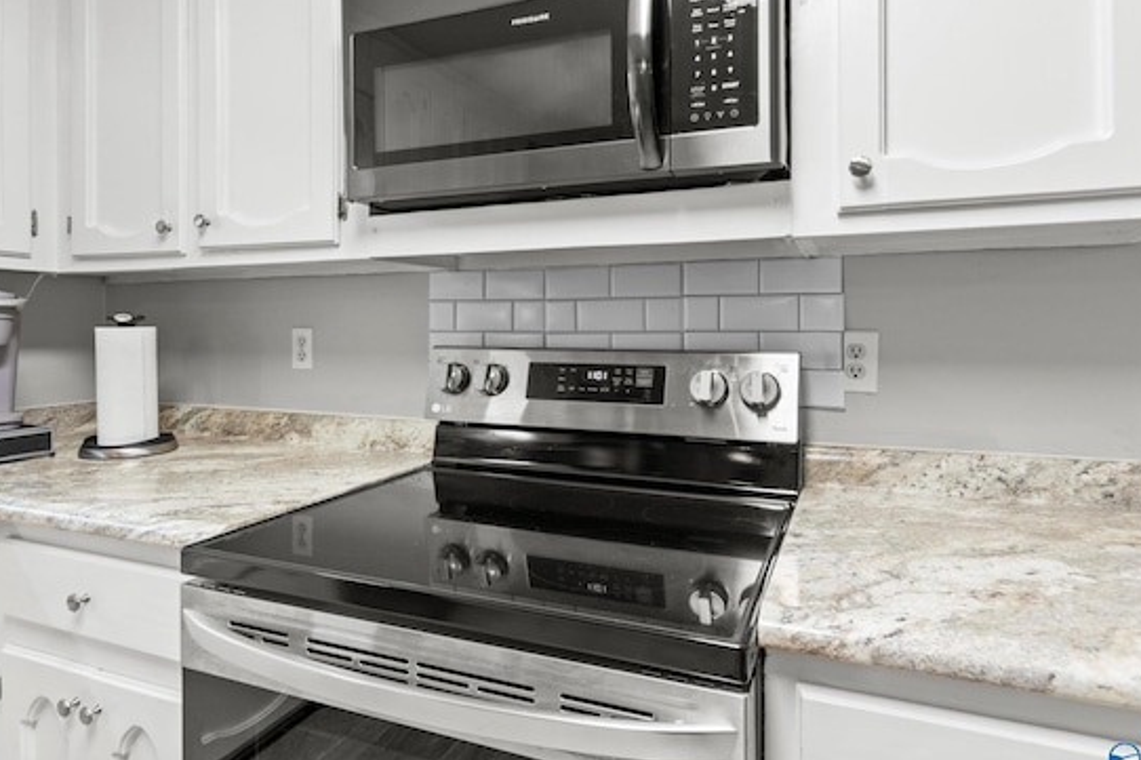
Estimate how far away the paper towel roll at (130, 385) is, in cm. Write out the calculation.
Edges: (126, 326), (127, 446)
Physical span: about 28.1 cm
Span in the image = sqrt((127 - 126)^2 + (446 - 326)^2) = 120 px
Focal length: about 730 px
Distance = focal length * physical span / span in the image = 730 * 28.1 / 120 = 170.9 cm
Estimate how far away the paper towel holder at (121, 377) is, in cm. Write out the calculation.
Edges: (127, 312), (127, 458)
Physical span: about 34.2 cm
Span in the image = 458 - 312 = 146 px
Distance = focal length * physical span / span in the image = 730 * 34.2 / 146 = 171.0 cm
